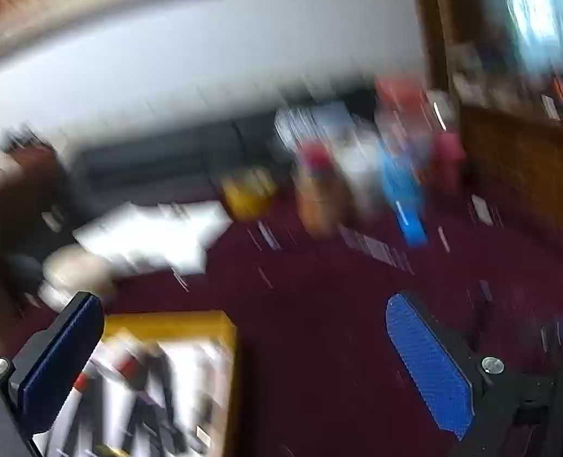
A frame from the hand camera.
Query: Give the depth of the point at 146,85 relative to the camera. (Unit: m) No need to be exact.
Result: The camera is 1.66 m from the point at 146,85.
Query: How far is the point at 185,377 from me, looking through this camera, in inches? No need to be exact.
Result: I'd say 13 in.
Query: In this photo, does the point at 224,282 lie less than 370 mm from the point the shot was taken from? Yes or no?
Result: no
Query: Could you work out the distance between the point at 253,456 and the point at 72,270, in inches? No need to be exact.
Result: About 17 in.
